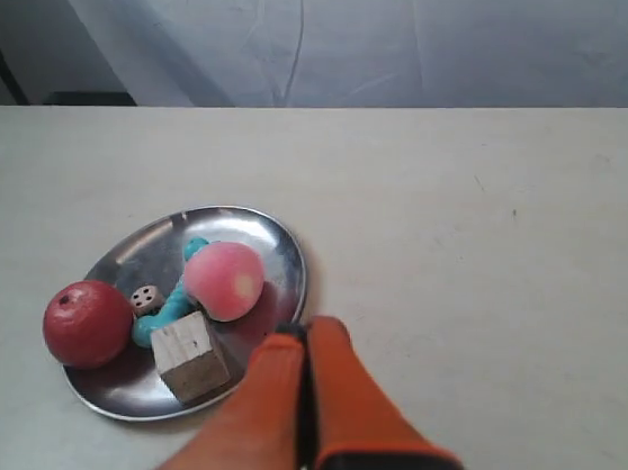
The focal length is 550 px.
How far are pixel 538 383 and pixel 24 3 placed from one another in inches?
47.12

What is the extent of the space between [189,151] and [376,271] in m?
0.356

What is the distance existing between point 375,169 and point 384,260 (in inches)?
5.62

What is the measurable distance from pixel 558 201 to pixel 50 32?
1.094m

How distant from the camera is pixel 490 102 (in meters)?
0.815

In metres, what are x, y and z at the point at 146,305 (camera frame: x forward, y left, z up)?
(0.545, 0.163, -0.068)

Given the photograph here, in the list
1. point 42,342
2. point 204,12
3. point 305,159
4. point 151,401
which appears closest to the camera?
point 151,401

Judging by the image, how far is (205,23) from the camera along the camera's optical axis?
0.891 m

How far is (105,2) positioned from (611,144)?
0.808 m

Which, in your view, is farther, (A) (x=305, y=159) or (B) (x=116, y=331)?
(A) (x=305, y=159)

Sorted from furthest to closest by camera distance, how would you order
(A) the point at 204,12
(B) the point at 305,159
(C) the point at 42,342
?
(A) the point at 204,12 → (B) the point at 305,159 → (C) the point at 42,342

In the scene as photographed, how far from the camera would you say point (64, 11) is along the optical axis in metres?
1.120

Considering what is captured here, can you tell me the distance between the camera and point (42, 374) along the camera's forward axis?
560mm

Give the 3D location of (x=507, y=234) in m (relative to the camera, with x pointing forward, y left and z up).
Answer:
(0.551, -0.190, 0.001)

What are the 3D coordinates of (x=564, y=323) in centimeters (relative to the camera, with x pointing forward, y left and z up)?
(47.4, -21.0, -7.4)

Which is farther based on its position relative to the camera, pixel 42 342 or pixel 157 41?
pixel 157 41

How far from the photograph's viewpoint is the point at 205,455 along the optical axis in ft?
0.230

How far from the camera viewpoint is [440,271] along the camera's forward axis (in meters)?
0.539

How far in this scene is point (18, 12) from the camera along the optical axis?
1160mm

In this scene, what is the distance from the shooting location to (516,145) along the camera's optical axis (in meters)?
0.634

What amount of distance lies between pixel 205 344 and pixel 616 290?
35.1 centimetres

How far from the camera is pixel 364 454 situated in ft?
0.233

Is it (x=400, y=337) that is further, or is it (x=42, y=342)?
(x=42, y=342)
